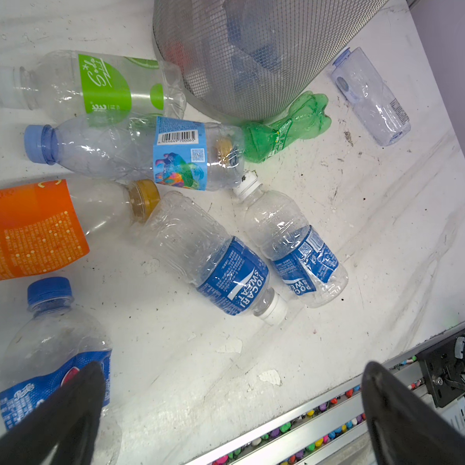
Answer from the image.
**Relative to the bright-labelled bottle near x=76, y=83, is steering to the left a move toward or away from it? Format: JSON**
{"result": "toward"}

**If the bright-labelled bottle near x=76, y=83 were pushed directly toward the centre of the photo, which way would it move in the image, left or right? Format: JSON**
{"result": "right"}

